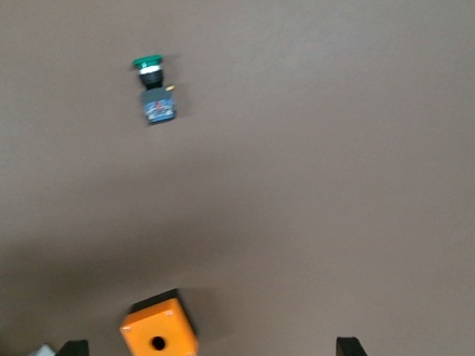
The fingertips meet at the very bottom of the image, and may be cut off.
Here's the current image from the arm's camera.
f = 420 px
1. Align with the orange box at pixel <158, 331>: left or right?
left
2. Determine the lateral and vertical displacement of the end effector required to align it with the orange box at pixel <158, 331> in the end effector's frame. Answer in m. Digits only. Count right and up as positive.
[-0.093, -0.162]
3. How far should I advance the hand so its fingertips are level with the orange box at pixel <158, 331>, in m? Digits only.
0.361
